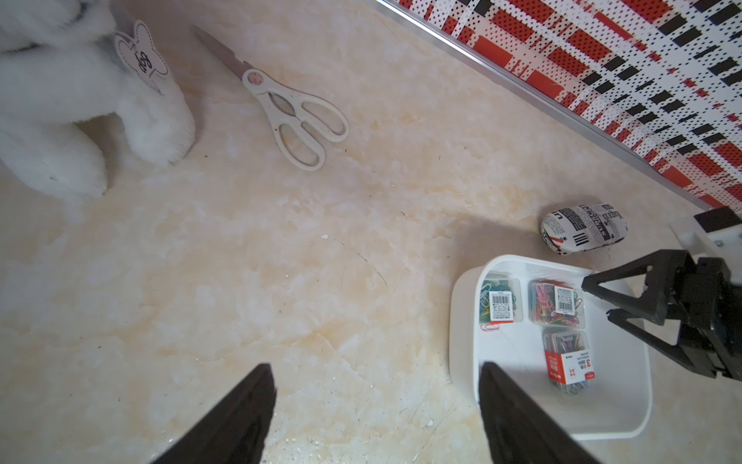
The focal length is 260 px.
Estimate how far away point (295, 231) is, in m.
0.280
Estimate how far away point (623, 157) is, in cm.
50.1
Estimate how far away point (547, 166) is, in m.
0.414
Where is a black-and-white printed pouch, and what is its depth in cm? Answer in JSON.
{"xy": [582, 229], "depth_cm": 36.0}
